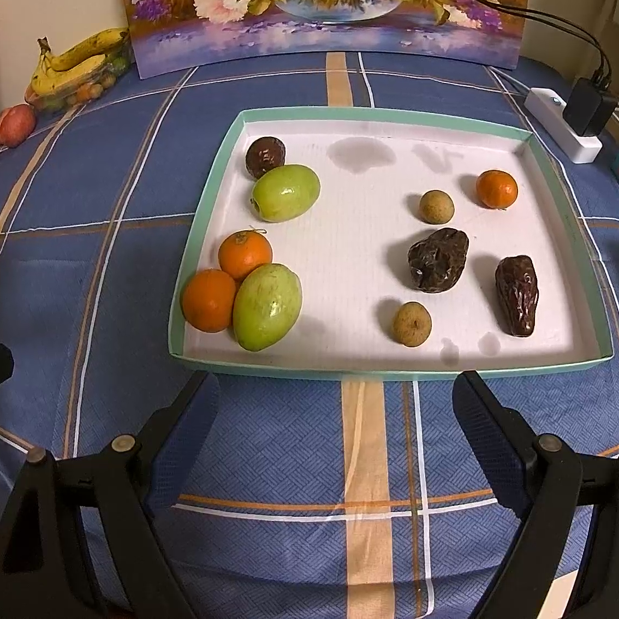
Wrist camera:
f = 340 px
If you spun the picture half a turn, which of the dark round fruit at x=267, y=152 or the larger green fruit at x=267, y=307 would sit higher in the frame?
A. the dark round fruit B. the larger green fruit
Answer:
B.
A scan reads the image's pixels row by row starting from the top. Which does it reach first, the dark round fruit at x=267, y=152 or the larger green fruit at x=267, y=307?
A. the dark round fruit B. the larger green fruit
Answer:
A.
